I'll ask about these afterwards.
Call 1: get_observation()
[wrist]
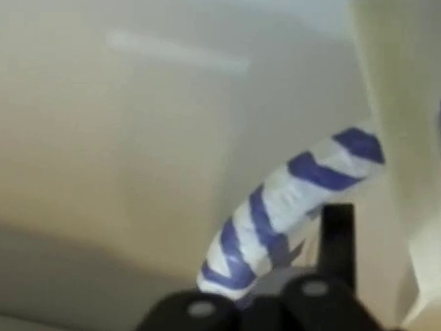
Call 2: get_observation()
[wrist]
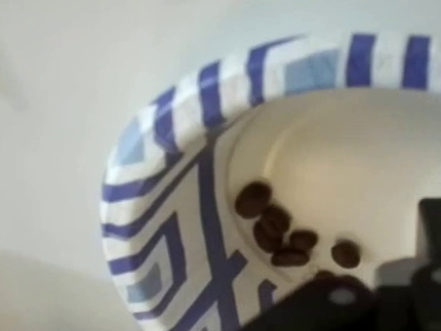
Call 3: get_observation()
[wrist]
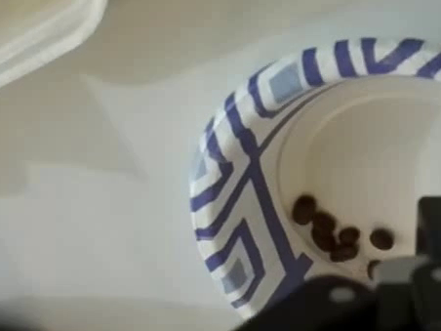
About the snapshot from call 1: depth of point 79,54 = 17.9 centimeters.
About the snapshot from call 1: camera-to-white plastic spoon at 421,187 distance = 13.0 centimeters.
